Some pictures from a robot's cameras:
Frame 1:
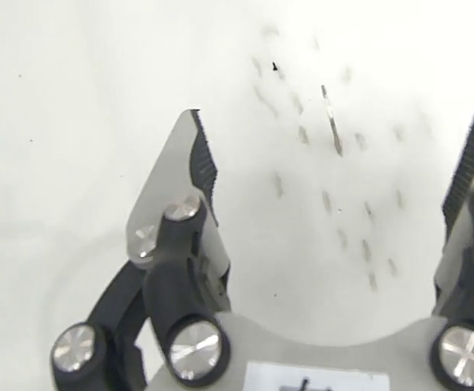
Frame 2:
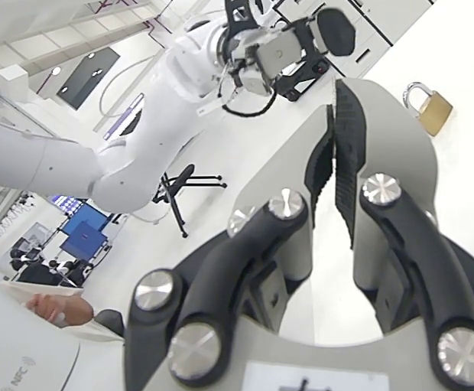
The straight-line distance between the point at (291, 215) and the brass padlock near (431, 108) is 37 centimeters.
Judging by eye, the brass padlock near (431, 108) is 37 centimeters from the camera.
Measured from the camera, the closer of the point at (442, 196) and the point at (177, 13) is the point at (442, 196).
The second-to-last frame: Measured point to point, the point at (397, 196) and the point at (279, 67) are 7 centimeters apart.
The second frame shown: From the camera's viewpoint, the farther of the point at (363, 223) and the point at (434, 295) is the point at (363, 223).
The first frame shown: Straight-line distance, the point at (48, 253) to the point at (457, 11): 21 centimeters.
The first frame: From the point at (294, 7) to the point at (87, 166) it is 11 centimeters.
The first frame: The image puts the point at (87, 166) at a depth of 17 centimeters.
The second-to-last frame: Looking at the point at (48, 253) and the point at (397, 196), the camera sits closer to the point at (397, 196).
